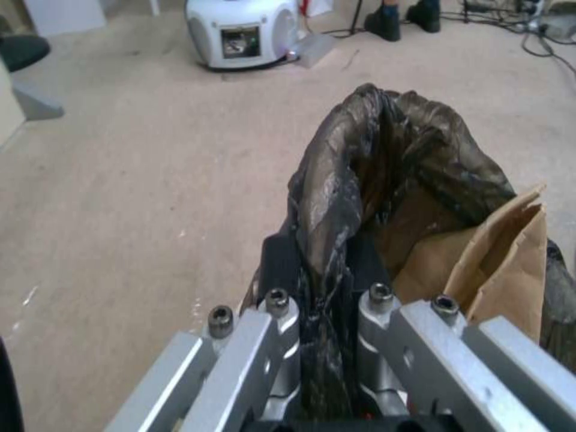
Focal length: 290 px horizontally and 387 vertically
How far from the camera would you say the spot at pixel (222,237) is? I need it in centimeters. About 79.2cm from the camera.
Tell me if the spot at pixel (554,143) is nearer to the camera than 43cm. No
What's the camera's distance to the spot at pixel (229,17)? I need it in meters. The depth is 1.273m.
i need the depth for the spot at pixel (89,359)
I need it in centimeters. Looks like 60.6cm.
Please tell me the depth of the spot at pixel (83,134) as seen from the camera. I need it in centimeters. 112.4cm, roughly.
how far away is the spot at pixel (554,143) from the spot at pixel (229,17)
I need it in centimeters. Just about 129.5cm.
